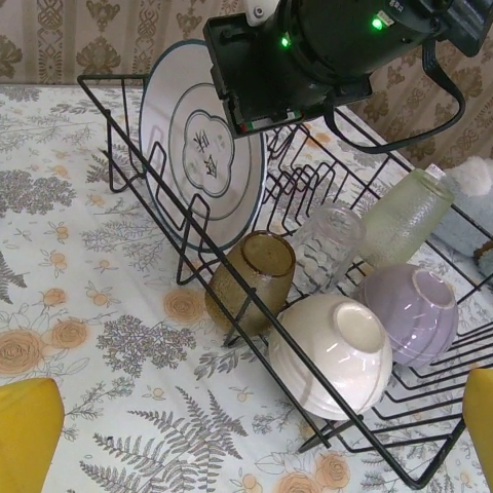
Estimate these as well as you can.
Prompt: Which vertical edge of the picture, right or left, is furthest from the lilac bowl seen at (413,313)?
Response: left

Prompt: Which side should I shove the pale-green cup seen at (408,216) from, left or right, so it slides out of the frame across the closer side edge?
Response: left

